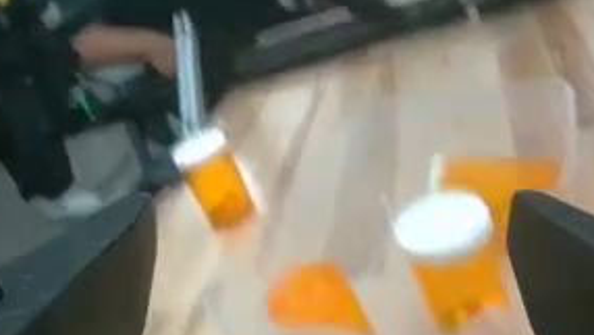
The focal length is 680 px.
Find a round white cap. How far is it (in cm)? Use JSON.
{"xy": [200, 146], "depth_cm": 52.5}
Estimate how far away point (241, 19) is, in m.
0.84
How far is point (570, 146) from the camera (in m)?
0.45
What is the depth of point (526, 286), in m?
0.10
